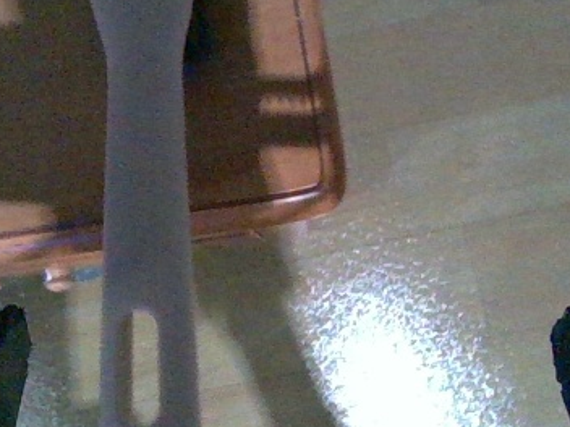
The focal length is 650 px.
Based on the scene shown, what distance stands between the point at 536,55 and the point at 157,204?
65.7 centimetres

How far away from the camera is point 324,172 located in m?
0.233

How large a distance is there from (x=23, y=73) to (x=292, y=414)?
481mm

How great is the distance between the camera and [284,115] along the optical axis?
0.234 meters

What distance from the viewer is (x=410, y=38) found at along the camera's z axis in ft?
2.390

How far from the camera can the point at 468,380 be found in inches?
25.30

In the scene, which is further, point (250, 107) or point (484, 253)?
point (484, 253)

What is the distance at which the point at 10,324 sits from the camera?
9.2 centimetres

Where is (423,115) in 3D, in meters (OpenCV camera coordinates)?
(0.152, -0.109, 0.723)

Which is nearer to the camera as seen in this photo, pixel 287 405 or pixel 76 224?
pixel 76 224

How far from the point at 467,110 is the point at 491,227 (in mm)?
136

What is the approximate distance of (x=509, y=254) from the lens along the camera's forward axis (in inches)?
26.43

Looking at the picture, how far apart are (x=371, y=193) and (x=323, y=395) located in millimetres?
207

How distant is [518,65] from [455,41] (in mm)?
73

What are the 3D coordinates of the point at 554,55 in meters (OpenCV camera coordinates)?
(0.295, -0.174, 0.724)

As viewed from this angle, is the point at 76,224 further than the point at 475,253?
No

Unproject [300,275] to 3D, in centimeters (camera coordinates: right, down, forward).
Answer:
(1.4, 6.1, 64.4)

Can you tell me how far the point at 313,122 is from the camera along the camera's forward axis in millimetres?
234

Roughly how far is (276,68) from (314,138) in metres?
0.029

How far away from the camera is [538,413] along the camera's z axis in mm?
643

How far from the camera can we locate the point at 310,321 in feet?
2.106
